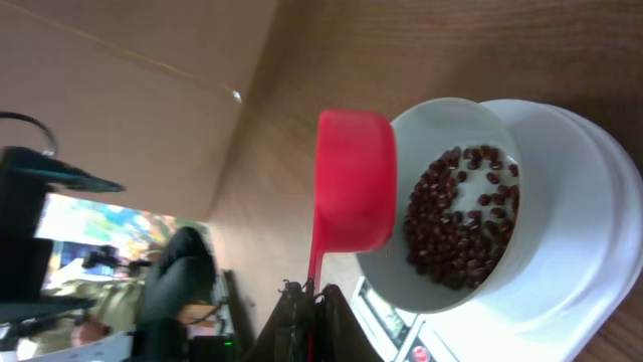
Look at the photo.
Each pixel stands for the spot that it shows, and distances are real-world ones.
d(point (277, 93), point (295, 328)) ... 681 mm
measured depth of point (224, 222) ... 827 mm
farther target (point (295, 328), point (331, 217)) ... point (331, 217)
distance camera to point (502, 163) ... 188 mm
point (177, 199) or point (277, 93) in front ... point (277, 93)
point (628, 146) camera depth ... 177 mm
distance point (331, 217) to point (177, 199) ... 986 mm
